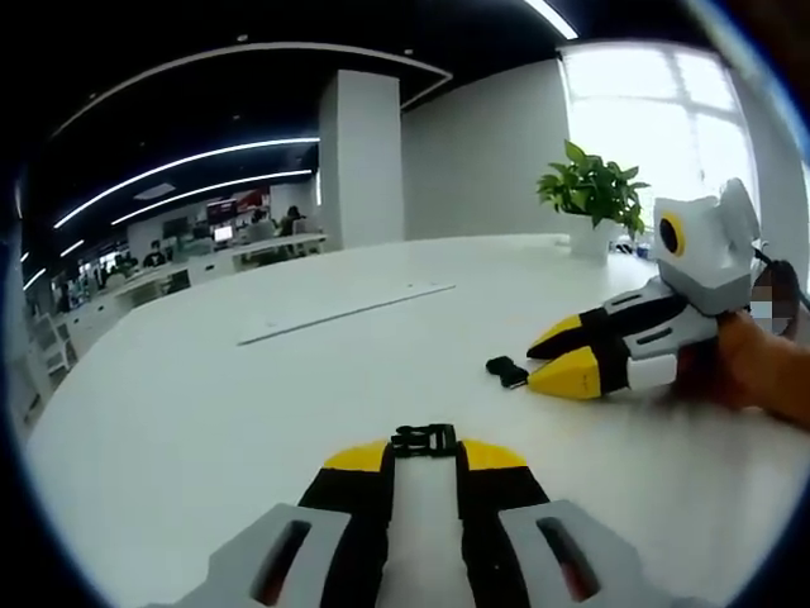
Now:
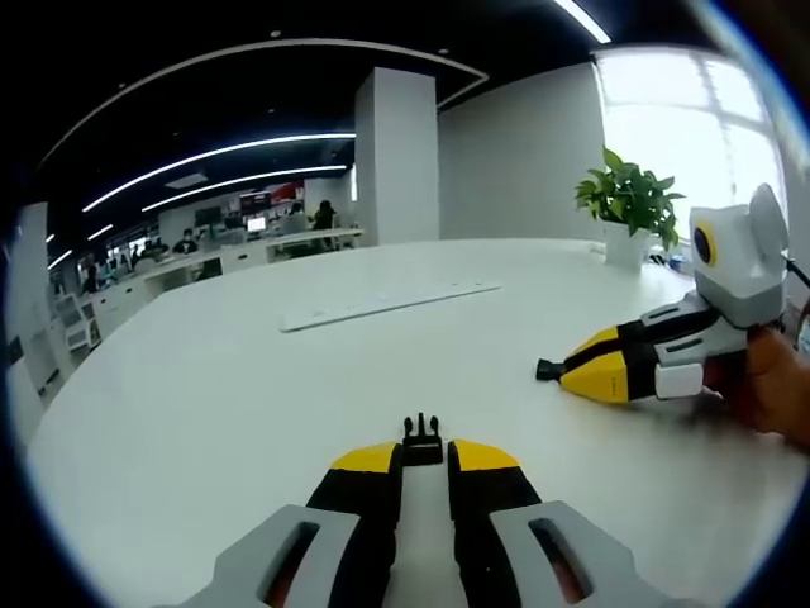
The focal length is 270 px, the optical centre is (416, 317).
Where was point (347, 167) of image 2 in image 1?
[312, 172]
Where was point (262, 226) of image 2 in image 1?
[229, 234]
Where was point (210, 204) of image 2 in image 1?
[178, 215]
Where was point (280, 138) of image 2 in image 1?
[245, 145]
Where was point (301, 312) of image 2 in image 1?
[258, 322]
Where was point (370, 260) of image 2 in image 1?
[335, 265]
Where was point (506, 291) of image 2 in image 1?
[464, 289]
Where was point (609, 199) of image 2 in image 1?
[571, 191]
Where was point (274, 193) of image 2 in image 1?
[240, 200]
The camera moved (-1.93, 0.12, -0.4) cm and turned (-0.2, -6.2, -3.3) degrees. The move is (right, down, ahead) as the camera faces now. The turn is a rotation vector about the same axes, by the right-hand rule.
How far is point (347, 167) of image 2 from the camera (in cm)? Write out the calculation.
In image 1: (312, 172)
Lens distortion: too large to triangulate
Estimated depth ≈ 460.7 cm
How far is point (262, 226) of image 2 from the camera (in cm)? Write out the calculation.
In image 1: (229, 234)
Lens distortion: too large to triangulate
Estimated depth ≈ 355.1 cm
